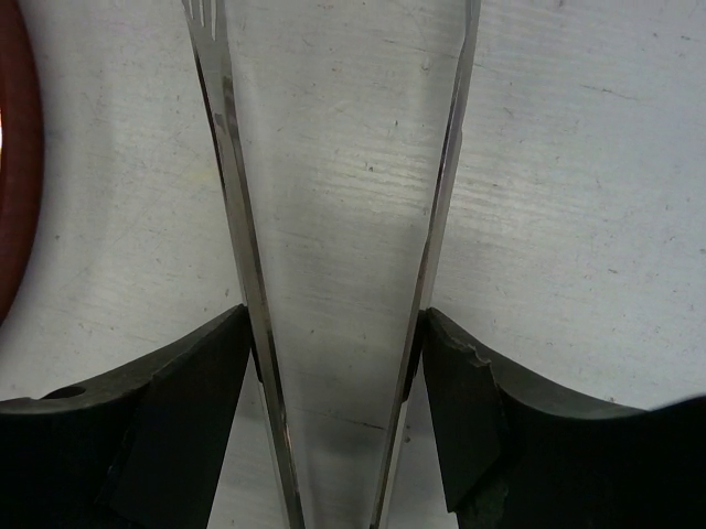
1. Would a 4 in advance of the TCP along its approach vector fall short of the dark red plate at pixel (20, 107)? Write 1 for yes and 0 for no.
0
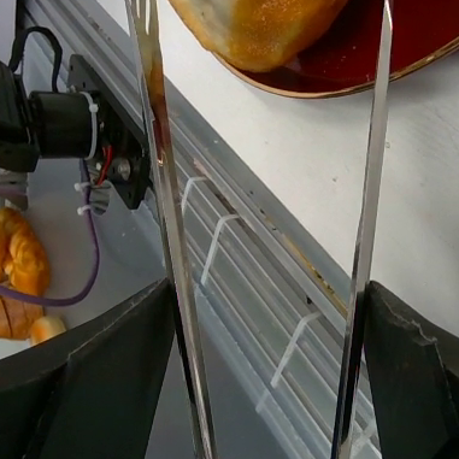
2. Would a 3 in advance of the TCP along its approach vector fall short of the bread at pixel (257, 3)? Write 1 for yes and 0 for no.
1
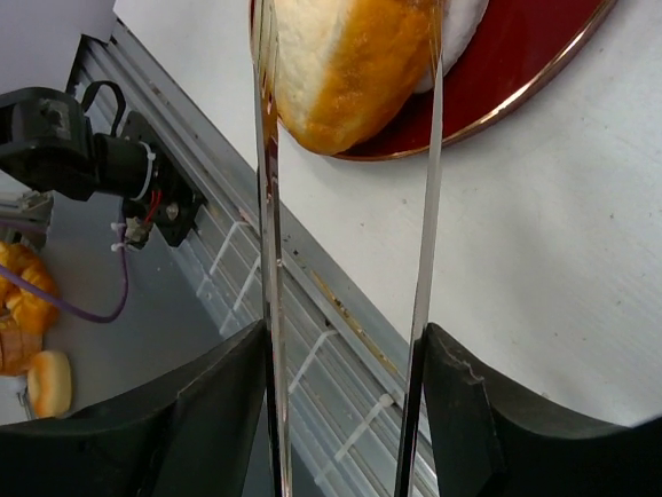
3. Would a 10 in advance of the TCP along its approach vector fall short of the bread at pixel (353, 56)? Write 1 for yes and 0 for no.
0
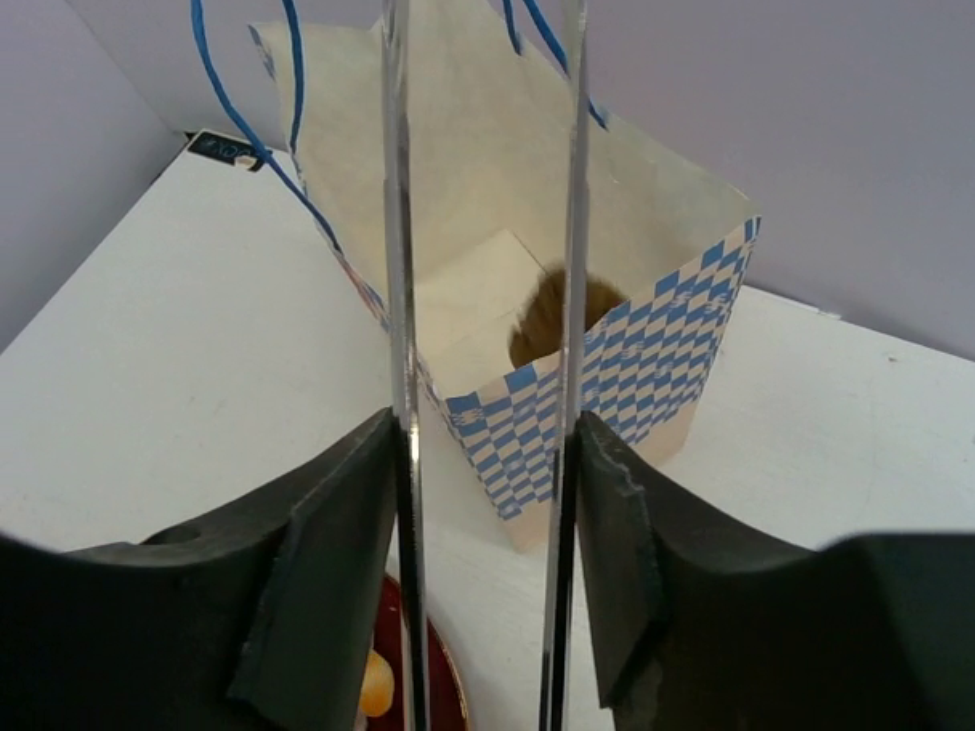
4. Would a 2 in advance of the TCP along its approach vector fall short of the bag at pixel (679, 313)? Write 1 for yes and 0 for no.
1
